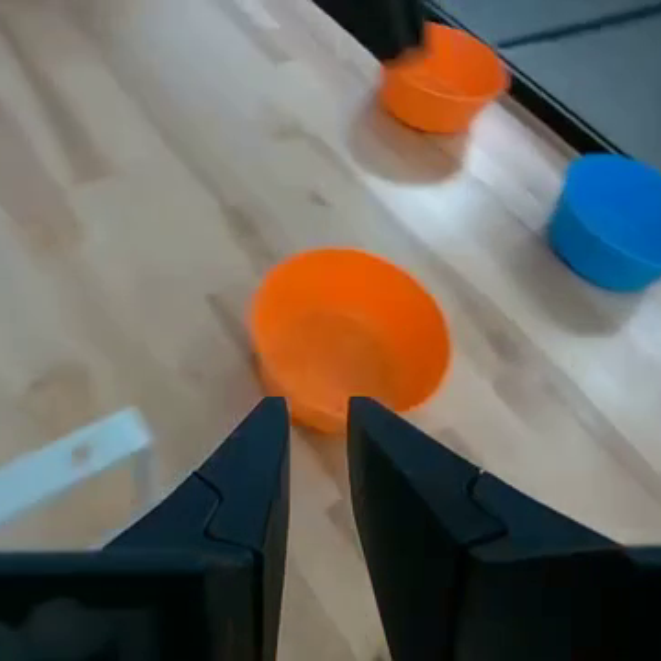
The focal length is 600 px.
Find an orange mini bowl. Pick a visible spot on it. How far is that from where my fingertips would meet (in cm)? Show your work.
Where the fingertips would meet: pixel (332, 428), depth ≈ 10.9 cm
Orange mini bowl: pixel (347, 331), depth ≈ 39.7 cm
Ahead = object depth - fingertip depth = 39.7 - 10.9 = 28.8 cm
Right of the fingertips ≈ 3.8 cm
Down from the fingertips ≈ -1.5 cm
Distance = √(ahead² + right² + down²) = √(28.8² + 3.8² + (-1.5)²) = 29.1 cm
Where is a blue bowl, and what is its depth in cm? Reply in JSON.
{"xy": [630, 230], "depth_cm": 49.5}
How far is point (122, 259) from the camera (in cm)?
40.2
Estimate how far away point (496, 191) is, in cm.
51.0
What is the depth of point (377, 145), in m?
0.518
